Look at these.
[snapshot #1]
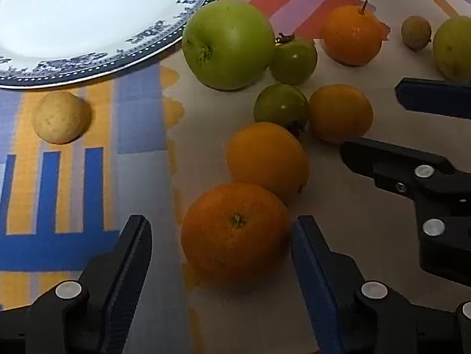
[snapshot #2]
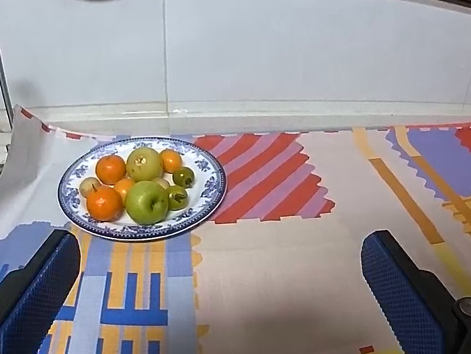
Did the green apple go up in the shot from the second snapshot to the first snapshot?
yes
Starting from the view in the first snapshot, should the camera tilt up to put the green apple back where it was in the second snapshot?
yes
